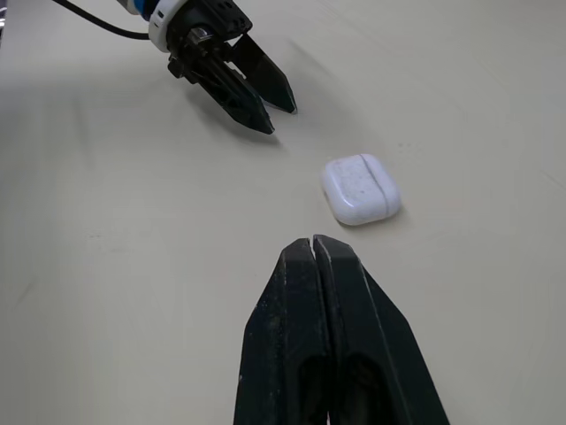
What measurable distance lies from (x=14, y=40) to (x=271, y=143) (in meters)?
0.328

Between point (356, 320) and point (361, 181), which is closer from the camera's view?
point (356, 320)

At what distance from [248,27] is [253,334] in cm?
26.1

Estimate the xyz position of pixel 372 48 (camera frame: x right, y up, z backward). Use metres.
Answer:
(0.093, 0.175, -0.363)

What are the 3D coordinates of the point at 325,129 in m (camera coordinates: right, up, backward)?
(0.033, 0.068, -0.278)

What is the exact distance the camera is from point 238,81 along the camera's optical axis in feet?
0.819

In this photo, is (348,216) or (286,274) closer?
(286,274)

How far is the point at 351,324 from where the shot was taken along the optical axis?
6.1 cm

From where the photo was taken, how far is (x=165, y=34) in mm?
253

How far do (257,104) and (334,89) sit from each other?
9.5 centimetres

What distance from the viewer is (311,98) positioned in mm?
306

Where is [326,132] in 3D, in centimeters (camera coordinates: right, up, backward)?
(3.4, 6.5, -27.6)

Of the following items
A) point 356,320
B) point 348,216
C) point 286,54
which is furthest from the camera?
point 286,54

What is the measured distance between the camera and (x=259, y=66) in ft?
0.932

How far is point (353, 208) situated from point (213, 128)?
0.136m

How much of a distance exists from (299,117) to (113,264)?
180 mm

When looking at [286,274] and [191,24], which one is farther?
[191,24]

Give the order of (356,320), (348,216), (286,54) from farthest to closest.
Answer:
1. (286,54)
2. (348,216)
3. (356,320)

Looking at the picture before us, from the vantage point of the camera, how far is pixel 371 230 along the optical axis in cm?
21.6

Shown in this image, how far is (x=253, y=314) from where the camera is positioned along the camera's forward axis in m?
0.069

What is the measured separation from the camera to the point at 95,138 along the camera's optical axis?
11.00 inches

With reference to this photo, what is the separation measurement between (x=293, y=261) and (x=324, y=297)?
0.012 metres

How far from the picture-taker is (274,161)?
0.840ft
